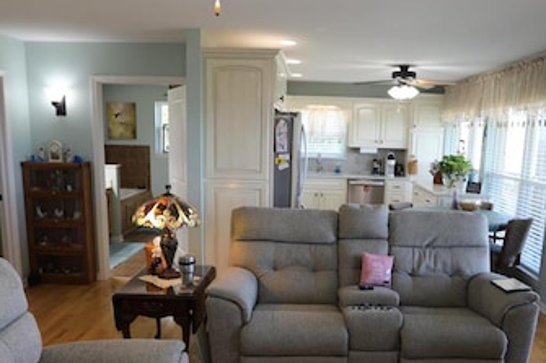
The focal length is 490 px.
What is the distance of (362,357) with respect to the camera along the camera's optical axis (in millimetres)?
2856

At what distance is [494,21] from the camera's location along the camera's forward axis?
3512 millimetres

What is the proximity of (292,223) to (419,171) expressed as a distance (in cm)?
506

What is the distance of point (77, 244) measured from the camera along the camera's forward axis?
515 centimetres

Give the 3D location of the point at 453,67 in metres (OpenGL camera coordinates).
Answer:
(2.14, 1.32, -5.84)

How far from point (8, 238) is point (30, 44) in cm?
192

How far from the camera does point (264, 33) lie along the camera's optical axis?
4.33 metres

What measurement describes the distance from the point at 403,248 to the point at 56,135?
148 inches

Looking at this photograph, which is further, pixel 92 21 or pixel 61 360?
pixel 92 21

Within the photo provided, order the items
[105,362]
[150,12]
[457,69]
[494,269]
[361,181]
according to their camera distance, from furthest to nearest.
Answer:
[361,181], [457,69], [494,269], [150,12], [105,362]

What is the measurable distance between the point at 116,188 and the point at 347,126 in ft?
12.2

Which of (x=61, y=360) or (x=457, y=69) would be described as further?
(x=457, y=69)

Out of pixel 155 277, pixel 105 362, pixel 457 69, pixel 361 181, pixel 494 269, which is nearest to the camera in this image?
pixel 105 362

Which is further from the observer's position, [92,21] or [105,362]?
[92,21]

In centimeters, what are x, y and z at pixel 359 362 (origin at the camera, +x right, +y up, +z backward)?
(53, -110, -286)

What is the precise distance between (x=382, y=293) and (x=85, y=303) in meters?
2.84

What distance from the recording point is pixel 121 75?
16.9 ft

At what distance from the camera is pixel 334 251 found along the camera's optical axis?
3.46 metres

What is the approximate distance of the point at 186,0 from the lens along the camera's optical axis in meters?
3.36

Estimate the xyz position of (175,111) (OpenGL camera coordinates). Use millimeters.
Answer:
(-949, 667, -5062)

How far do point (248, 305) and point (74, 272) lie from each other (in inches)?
115

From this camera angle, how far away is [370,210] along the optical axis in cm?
348

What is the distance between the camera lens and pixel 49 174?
5.16 m
